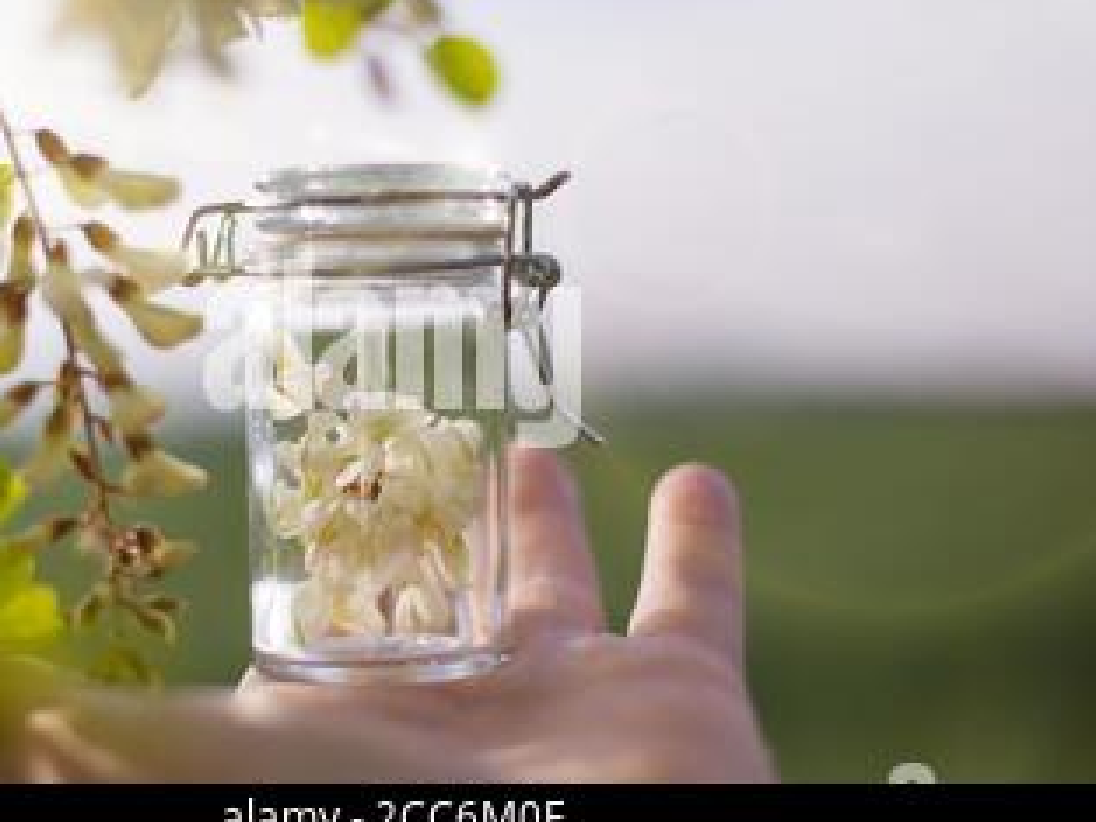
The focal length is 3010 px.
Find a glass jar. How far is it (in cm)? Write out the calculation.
Position in the image: (379, 411)
Edges: (376, 680), (383, 166)
Apparent span = √((383 - 376)² + (680 - 166)²) = 514 px
Actual span ≈ 10.6 cm
Distance from the camera = focal length · actual span / apparent span = 3010 · 10.6 / 514 = 62.1 cm
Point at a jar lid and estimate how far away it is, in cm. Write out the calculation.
Position in the image: (386, 204)
Edges: (264, 201), (505, 204)
Apparent span = √((505 - 264)² + (204 - 201)²) = 241 px
Actual span ≈ 4.9 cm
Distance from the camera = focal length · actual span / apparent span = 3010 · 4.9 / 241 = 61.2 cm
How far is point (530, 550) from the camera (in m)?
0.694
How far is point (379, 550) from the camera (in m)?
0.603
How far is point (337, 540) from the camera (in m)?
0.602
